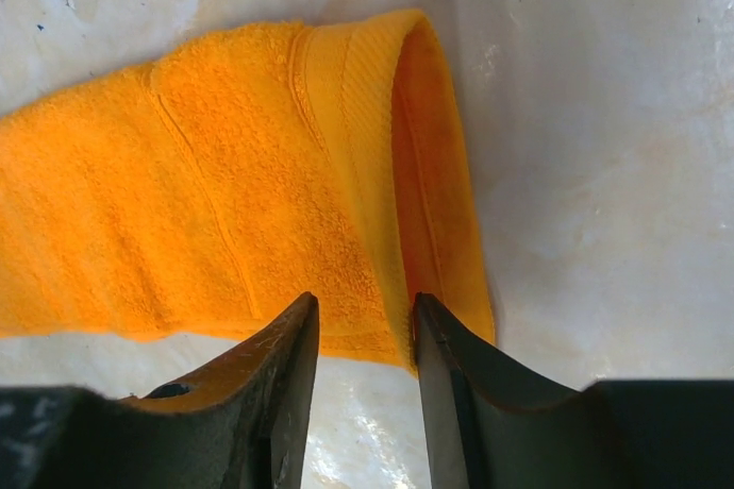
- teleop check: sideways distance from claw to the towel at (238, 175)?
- 4.9 centimetres left
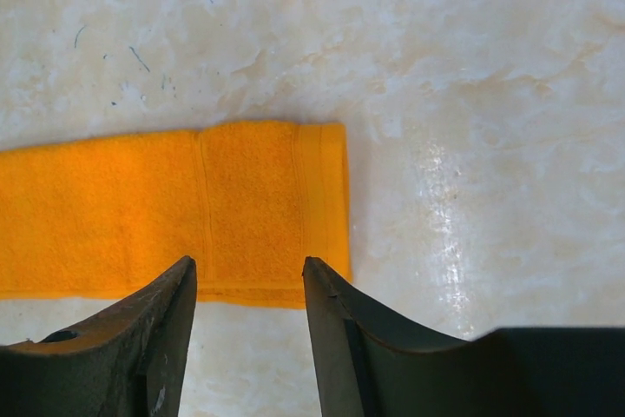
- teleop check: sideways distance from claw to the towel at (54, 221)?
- 16.6 centimetres left
